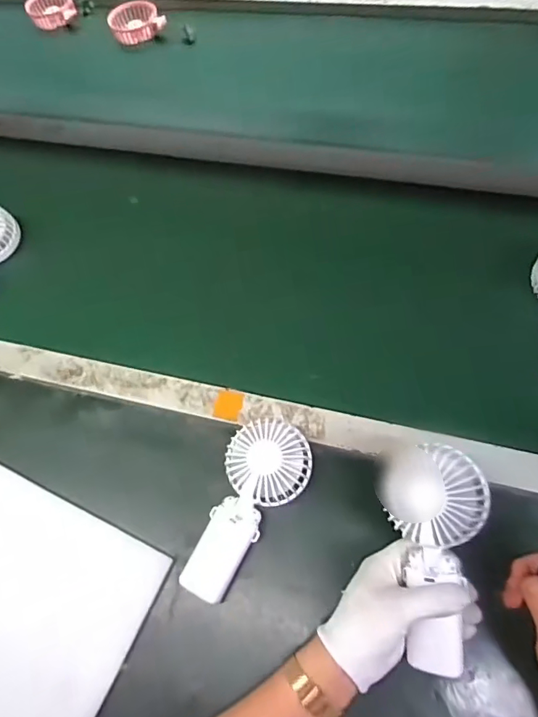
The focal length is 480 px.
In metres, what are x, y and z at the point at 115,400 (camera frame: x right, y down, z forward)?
(-0.178, 0.049, 0.559)

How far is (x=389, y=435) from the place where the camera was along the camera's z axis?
515 millimetres

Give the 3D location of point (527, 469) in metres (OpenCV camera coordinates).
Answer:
(0.258, 0.111, 0.482)

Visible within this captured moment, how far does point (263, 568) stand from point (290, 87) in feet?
2.148

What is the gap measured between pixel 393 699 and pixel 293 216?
641mm

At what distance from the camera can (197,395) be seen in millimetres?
554

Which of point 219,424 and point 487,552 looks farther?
point 219,424

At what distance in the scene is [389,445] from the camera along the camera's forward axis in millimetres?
512

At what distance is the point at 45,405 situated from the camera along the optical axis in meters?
0.566

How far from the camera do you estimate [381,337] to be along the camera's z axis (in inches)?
30.74

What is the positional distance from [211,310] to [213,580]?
478mm

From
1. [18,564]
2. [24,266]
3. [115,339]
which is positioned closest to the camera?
[18,564]

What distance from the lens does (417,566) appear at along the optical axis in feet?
1.356

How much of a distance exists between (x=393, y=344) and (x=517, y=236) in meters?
0.235

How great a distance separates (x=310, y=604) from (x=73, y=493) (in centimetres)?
27.5

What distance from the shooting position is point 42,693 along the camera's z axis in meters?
0.459

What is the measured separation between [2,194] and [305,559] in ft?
2.126

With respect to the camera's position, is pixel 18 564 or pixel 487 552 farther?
pixel 18 564

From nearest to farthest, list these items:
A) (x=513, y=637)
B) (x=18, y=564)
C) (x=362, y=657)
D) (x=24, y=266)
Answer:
1. (x=362, y=657)
2. (x=513, y=637)
3. (x=18, y=564)
4. (x=24, y=266)

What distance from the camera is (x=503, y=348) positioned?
0.685 meters

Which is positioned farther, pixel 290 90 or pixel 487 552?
pixel 290 90

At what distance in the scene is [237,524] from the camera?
0.465 metres

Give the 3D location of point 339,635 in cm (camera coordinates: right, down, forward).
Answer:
(5.6, 22.1, 38.5)
